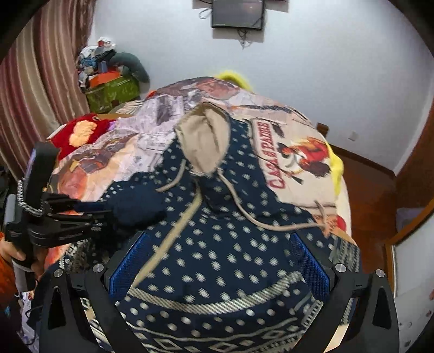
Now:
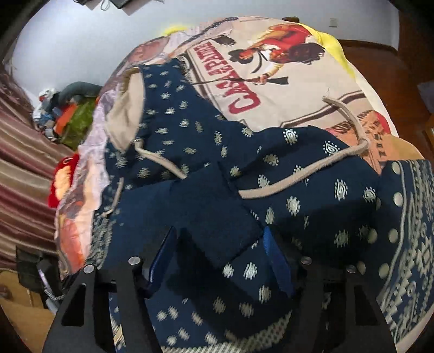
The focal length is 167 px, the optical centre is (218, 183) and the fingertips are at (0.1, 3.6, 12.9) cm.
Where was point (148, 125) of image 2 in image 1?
[227, 164]
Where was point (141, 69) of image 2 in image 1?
[229, 120]
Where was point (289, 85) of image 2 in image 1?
[301, 185]
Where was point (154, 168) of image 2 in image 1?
[225, 190]
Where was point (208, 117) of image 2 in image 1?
[261, 181]
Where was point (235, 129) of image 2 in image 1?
[272, 195]
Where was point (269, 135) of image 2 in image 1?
[286, 205]
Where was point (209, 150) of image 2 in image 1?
[254, 197]
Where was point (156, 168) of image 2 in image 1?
[226, 191]
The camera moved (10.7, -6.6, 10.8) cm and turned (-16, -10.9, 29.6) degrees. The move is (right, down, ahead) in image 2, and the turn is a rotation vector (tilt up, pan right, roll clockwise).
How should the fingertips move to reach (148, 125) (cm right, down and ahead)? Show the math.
In image 1: (227, 164)
Lens distortion: too large to triangulate
Depth: about 16.9 cm
Right of the camera: about -7.9 cm
Down from the camera: about -6.6 cm
Offset = (right, down, depth) - fingertips = (-7.9, -6.6, 16.9) - (0.1, 3.6, 12.9) = (-8.0, -10.2, 4.0) cm
Would closing now pinch that exact spot? no
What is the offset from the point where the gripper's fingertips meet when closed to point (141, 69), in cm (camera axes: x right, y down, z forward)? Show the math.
In image 1: (229, 120)
Lens distortion: too large to triangulate
Depth: about 19.4 cm
Right of the camera: about -11.9 cm
Down from the camera: about -17.6 cm
Offset = (right, down, depth) - fingertips = (-11.9, -17.6, 19.4) - (0.1, 3.6, 12.9) = (-12.0, -21.2, 6.5) cm
Would closing now pinch that exact spot? no
